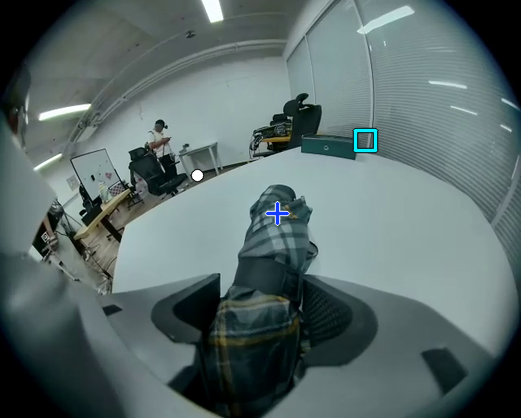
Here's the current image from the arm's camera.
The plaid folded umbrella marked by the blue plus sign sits 0.1m from the camera.
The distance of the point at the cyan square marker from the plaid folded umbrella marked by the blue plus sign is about 1.3m.
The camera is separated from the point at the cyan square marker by 0.8m.
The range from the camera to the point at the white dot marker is 3.0m.
